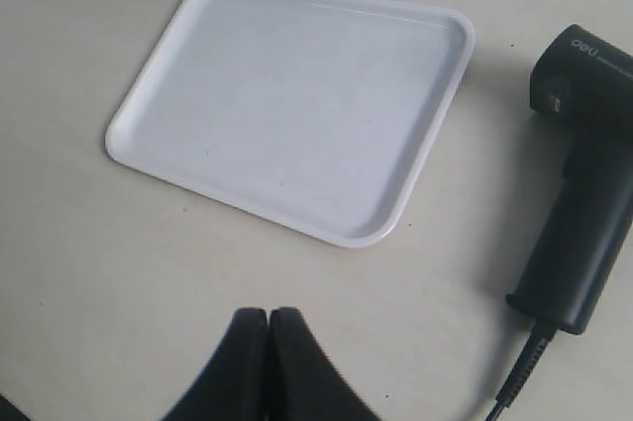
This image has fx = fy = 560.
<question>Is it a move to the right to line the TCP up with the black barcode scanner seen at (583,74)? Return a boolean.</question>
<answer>True</answer>
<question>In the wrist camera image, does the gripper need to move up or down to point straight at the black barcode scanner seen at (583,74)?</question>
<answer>Up.</answer>
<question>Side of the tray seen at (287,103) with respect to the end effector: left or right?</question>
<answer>Right.</answer>
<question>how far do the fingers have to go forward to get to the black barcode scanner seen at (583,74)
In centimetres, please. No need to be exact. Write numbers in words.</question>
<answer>Twenty centimetres.</answer>
